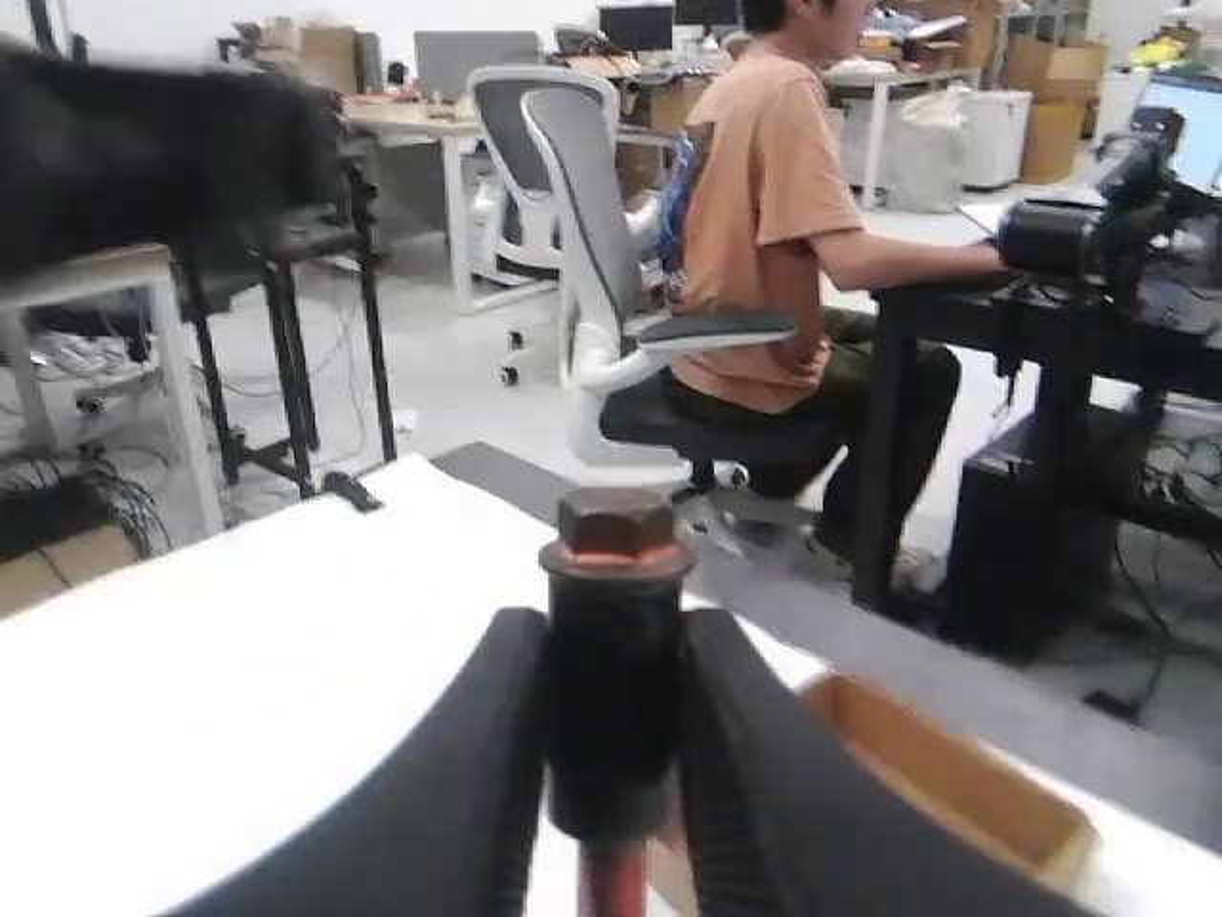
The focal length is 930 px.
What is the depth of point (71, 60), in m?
0.149
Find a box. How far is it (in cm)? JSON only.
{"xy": [1054, 125], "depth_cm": 482.9}
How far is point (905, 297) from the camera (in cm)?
131.6
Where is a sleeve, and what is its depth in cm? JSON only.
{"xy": [804, 199], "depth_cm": 136.3}
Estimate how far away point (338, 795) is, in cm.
50.2
